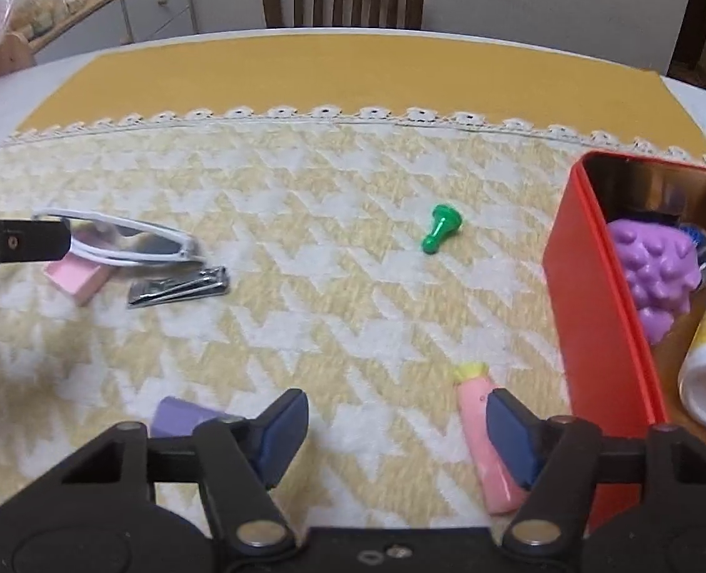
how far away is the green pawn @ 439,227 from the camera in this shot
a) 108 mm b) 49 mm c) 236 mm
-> c
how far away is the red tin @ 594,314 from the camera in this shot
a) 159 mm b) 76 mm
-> a
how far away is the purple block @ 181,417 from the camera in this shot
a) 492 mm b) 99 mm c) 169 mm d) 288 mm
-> c
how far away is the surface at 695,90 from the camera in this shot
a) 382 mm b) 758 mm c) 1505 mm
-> a
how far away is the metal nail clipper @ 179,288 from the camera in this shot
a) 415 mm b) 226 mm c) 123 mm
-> b
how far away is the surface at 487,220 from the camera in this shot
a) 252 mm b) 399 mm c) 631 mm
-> a
